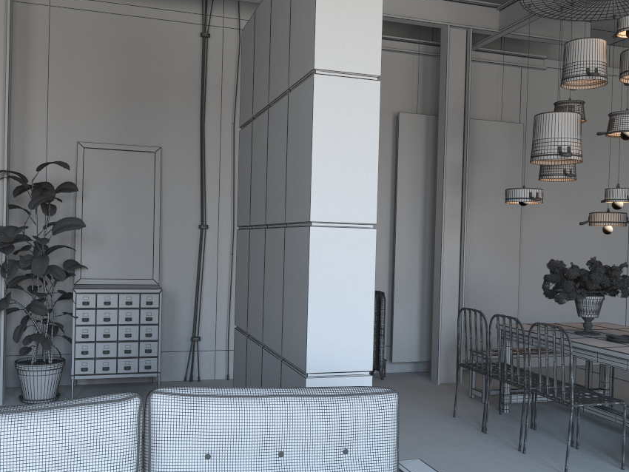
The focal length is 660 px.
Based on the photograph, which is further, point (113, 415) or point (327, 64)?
point (327, 64)

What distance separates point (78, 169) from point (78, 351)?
1818 millimetres

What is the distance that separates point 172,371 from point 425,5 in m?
4.72

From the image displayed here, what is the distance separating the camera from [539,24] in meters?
7.50

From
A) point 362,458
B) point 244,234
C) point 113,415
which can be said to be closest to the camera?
point 113,415

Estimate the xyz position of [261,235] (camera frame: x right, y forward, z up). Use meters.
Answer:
(-0.37, 4.61, 0.00)

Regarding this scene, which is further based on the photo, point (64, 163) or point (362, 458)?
point (64, 163)

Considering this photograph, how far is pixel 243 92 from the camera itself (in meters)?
5.36

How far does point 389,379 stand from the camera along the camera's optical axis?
7273 mm

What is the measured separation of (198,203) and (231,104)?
3.69ft

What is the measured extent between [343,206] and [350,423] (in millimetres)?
1356

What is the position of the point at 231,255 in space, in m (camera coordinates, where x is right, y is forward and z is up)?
(-0.88, 7.00, -0.21)

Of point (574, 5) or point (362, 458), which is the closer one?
point (362, 458)

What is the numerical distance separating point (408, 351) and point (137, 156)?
3682 millimetres

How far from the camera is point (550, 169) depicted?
5.81 m

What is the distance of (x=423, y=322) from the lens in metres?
7.57

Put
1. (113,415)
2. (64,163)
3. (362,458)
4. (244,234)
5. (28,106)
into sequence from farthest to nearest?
1. (28,106)
2. (64,163)
3. (244,234)
4. (362,458)
5. (113,415)

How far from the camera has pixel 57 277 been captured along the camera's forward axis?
5.78 m

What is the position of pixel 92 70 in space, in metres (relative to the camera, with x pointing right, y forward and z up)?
(-2.24, 6.63, 1.66)

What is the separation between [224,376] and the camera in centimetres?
704

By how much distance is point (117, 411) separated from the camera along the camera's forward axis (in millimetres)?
2300

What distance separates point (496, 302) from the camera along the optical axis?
25.8ft

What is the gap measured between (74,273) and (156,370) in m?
1.28
